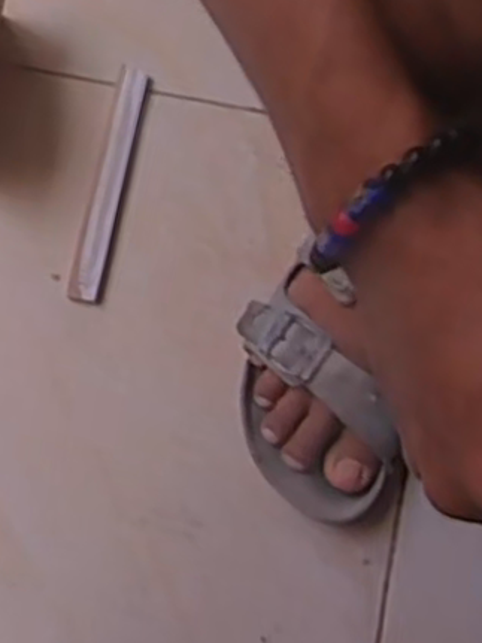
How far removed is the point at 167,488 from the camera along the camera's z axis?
572 mm

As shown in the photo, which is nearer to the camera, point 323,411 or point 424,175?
point 424,175

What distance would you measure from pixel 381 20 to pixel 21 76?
1.293ft

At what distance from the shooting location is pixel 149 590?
551mm

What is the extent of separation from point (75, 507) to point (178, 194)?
198 mm

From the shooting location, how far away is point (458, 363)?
10.30 inches

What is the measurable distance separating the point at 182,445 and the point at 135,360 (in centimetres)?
5.8

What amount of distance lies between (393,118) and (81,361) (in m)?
0.348

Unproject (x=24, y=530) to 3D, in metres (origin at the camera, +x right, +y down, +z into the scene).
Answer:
(-0.123, 0.119, 0.550)

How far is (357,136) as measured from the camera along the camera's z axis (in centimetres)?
27.2

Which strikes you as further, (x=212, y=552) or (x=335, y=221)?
(x=212, y=552)

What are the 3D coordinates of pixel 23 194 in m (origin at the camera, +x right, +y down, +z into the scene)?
(-0.135, -0.079, 0.598)

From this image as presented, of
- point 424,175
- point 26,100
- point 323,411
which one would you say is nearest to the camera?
point 424,175

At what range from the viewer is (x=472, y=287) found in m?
0.264

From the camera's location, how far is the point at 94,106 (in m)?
0.616

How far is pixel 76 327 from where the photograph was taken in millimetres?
584

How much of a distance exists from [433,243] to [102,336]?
1.127 ft

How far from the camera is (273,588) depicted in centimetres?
56.0

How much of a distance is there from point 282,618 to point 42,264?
24.9 centimetres

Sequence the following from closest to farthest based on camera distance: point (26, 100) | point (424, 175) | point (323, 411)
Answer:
point (424, 175) → point (323, 411) → point (26, 100)

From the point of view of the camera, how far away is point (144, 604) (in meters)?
0.548

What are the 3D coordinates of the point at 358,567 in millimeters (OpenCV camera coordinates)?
(67, 141, 568)

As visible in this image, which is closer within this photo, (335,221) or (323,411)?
(335,221)
